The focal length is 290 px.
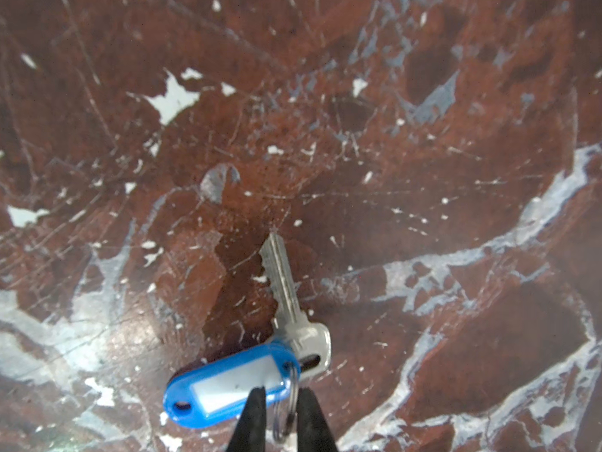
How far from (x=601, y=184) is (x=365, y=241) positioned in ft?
0.309

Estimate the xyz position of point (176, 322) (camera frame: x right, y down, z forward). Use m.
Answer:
(-0.041, 0.030, 0.091)

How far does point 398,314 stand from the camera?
112 mm

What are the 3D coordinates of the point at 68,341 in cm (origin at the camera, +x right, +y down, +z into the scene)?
(-7.3, 3.4, 8.4)

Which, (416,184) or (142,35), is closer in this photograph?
(142,35)

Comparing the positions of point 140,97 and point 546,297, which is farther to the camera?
point 546,297

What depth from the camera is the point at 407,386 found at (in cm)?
12.3

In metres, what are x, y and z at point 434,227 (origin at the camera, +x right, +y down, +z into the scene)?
(0.046, 0.001, 0.106)

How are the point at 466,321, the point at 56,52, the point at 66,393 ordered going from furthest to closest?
the point at 466,321
the point at 66,393
the point at 56,52

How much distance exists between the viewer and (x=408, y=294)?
111 mm

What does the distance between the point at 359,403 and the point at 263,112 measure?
110mm

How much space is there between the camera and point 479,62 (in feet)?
0.309

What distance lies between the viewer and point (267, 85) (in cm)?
8.1

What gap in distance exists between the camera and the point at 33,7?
0.209 ft

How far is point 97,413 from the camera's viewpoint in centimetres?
9.2

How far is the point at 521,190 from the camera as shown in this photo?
111 millimetres

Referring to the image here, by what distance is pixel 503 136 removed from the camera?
10.3cm

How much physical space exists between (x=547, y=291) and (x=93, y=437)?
0.182 meters

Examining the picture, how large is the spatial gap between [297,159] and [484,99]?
63 mm

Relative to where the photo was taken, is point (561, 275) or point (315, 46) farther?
point (561, 275)

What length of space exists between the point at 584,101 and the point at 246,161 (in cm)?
11.5

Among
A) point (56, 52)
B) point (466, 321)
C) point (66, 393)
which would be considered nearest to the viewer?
point (56, 52)

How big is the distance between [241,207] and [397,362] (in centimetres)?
8.6
